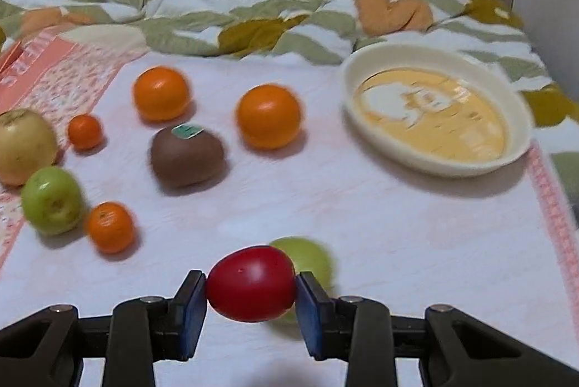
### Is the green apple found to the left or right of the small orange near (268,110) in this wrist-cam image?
left

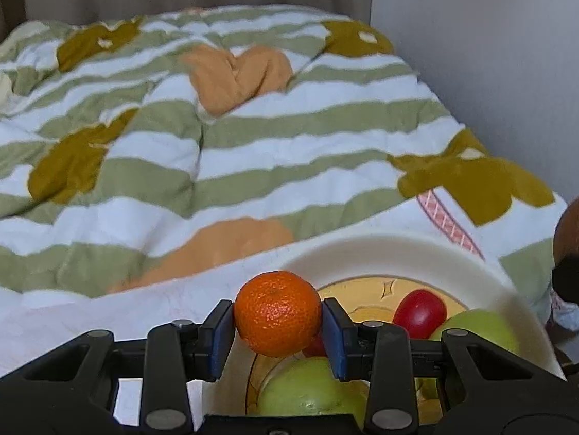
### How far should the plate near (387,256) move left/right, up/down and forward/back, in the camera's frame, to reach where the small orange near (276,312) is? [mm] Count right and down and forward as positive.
(-68, 10, -99)

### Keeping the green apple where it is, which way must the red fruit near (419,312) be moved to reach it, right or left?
left

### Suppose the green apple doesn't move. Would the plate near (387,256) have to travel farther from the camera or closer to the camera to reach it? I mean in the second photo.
closer

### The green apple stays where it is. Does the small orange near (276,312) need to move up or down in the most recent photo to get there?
down

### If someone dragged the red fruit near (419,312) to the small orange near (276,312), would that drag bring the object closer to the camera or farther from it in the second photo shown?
closer

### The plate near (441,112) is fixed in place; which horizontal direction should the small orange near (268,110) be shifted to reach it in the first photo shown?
right

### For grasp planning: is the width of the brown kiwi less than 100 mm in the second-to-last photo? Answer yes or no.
Yes.

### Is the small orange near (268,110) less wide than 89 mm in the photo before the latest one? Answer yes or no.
Yes.

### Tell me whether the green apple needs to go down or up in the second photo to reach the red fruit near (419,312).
up

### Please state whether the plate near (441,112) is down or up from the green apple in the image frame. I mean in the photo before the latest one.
up

